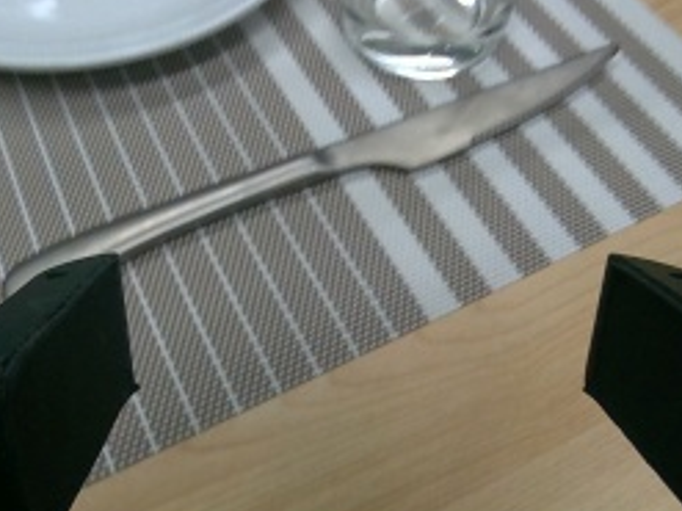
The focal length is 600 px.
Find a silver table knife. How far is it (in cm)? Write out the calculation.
Position in the image: (410, 145)
Edge pixels: (3, 287), (589, 80)
Apparent span = √((589 - 3)² + (287 - 80)²) = 621 px
True span ≈ 21.6 cm
Depth = focal length · true span / apparent span = 600 · 21.6 / 621 = 20.9 cm
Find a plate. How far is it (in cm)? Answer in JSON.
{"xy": [34, 26], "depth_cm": 24.1}
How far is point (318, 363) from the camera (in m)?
0.179
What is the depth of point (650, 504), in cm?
16.1
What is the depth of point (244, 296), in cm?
18.9
